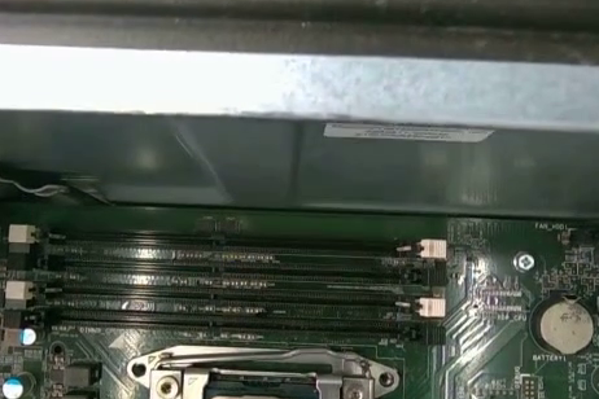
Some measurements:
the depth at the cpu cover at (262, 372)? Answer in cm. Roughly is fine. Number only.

19

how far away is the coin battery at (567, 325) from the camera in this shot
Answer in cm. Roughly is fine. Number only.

19

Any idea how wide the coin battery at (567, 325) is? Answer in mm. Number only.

23

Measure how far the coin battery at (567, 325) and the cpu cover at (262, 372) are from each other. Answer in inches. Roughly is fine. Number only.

5

